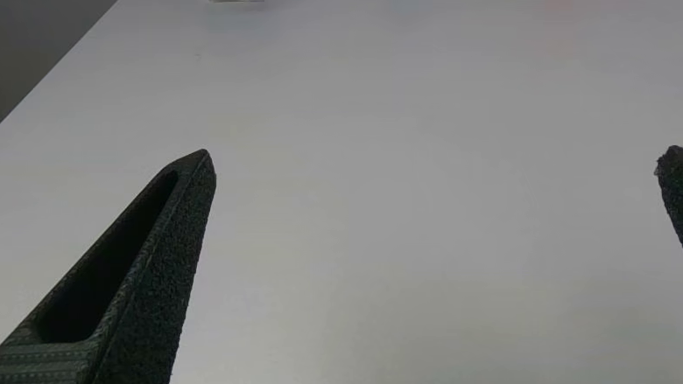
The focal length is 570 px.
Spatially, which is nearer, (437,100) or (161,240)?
(161,240)

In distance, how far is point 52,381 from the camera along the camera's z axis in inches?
2.80

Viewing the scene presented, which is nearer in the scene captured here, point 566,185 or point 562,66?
point 566,185

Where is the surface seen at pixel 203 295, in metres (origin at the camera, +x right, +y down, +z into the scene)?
(-0.063, 0.048, 0.271)

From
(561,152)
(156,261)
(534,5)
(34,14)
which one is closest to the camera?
(156,261)

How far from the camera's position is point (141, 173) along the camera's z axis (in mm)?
345

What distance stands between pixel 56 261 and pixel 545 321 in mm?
240

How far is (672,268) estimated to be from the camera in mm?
250

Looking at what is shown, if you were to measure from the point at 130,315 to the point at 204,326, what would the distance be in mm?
182

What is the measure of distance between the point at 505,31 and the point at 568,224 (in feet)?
0.697

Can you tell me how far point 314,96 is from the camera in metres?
0.388

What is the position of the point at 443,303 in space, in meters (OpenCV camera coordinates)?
(0.046, 0.050, 0.251)

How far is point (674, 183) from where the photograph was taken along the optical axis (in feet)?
0.359

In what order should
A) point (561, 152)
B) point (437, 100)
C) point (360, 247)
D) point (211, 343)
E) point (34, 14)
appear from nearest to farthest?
point (211, 343), point (360, 247), point (561, 152), point (437, 100), point (34, 14)

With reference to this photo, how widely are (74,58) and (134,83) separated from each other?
7.6 cm

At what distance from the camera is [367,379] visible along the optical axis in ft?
0.752

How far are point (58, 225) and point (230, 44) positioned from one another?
20.4 cm

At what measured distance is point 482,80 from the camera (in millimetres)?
382

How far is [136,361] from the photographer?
85mm

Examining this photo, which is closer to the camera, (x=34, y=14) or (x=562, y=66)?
(x=562, y=66)

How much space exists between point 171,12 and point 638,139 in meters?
0.399

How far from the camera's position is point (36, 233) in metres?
0.316

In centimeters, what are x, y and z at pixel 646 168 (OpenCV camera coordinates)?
(17.1, -1.3, 30.1)
